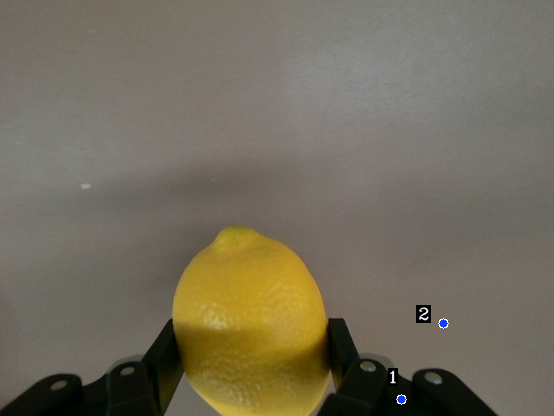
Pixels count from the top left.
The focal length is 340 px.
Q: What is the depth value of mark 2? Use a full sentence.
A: Along the camera's viewing axis, mark 2 is 33.0 centimetres out.
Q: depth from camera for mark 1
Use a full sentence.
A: The picture puts mark 1 at a depth of 10.2 centimetres.
